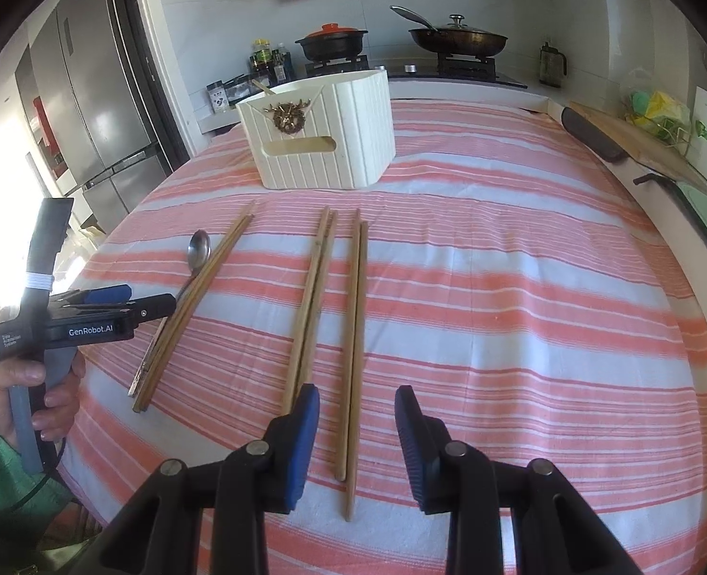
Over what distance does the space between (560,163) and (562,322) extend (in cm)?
31.4

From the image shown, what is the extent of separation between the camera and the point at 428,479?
0.06m

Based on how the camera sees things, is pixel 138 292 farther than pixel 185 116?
No

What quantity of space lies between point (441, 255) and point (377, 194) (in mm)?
114

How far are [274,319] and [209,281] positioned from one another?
0.09 meters

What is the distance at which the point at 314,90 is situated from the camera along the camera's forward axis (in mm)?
240

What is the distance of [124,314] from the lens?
0.15m

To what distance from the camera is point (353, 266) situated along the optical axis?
0.751ft

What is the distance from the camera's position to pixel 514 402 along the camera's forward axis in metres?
0.14

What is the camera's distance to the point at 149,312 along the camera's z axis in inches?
7.25

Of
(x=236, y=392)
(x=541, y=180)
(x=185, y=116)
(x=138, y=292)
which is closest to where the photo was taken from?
(x=236, y=392)

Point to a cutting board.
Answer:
[637,140]

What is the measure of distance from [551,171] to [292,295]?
14.47 inches

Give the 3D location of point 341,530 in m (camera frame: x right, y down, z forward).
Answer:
(-0.006, 0.116, 0.106)

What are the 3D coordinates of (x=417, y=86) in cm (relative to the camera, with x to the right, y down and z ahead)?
(15.4, -50.3, 59.4)

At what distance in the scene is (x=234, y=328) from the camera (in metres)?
0.21

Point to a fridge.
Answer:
(89, 127)

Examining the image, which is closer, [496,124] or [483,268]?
[483,268]

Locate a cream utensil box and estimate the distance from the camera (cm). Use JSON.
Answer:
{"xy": [322, 140], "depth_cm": 28.5}

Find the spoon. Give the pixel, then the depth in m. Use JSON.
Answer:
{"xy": [199, 251], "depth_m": 0.257}

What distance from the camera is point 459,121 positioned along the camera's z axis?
0.47 metres
